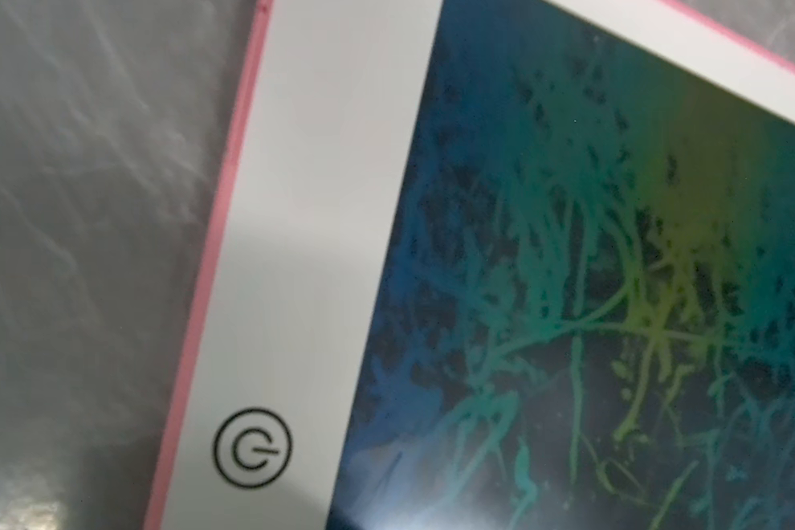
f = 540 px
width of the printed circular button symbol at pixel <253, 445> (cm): 1.3
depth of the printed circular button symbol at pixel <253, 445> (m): 0.090
